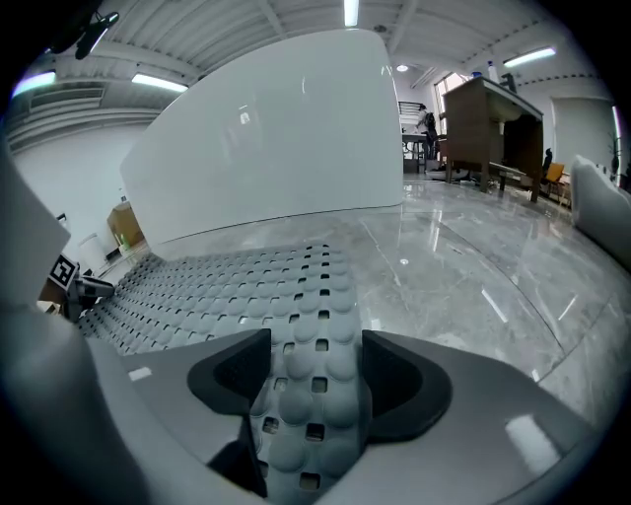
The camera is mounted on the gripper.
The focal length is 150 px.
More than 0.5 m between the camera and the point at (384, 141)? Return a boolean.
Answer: false
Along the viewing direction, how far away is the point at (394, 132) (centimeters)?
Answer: ~30.4 cm
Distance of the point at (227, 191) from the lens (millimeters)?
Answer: ~436 mm
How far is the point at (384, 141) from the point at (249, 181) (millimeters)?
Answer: ~402 mm
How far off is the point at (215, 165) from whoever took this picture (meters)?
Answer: ~0.390 m
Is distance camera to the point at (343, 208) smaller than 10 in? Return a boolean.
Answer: false
